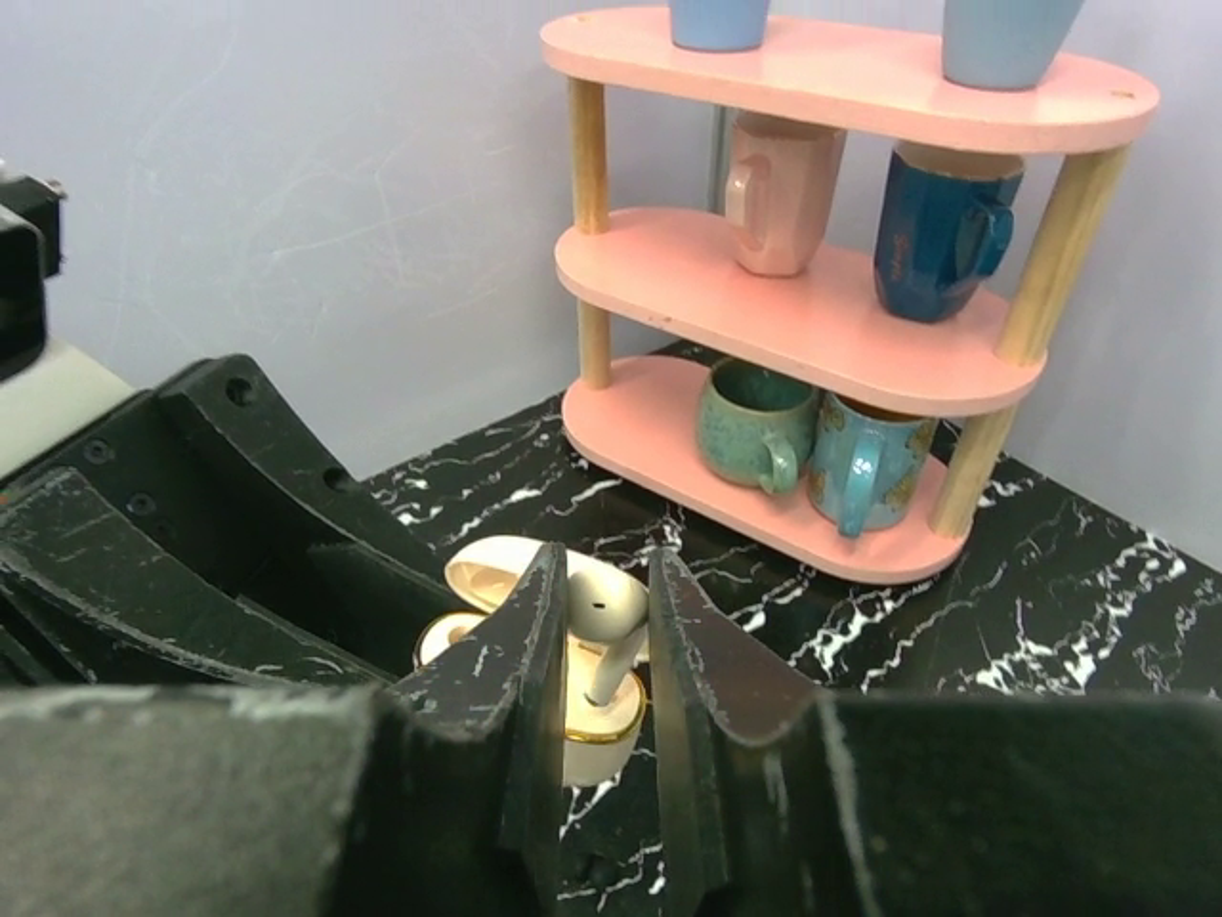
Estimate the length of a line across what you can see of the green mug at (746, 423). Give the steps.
Actual size ≈ 9.7 cm
Endpoints: (698, 409), (811, 444)
Apparent size = sqrt((811 - 698)^2 + (444 - 409)^2) = 118 px
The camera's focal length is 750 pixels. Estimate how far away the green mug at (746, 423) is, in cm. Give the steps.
Distance = focal length * actual size / apparent size = 750 * 9.7 / 118 = 61.7 cm
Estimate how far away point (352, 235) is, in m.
0.63
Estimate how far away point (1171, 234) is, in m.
0.54
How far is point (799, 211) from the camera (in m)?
0.54
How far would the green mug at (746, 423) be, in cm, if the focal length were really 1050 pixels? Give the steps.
Distance = focal length * actual size / apparent size = 1050 * 9.7 / 118 = 86.3 cm
